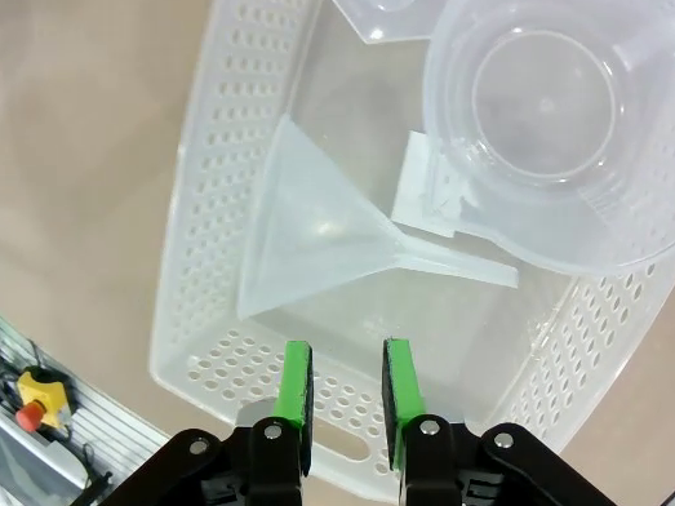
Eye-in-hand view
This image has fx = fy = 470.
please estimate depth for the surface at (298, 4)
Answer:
about 21.7 cm
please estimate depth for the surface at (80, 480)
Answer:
about 65.9 cm
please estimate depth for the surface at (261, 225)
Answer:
about 28.5 cm
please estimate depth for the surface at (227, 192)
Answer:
about 24.0 cm
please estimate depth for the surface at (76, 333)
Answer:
about 38.3 cm
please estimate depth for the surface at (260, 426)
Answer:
about 10.3 cm
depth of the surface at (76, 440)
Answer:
about 70.0 cm
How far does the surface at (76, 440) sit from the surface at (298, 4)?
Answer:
about 80.3 cm
